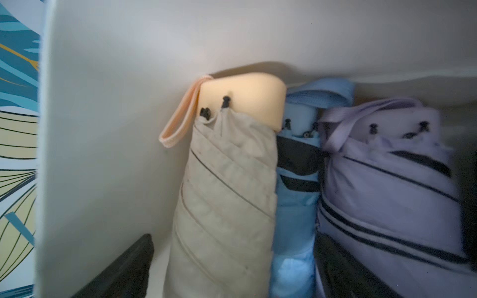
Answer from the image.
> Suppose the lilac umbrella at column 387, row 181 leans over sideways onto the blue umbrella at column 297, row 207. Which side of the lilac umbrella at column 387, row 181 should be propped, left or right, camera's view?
left
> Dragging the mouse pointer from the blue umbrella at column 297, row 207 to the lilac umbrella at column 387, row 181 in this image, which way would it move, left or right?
right
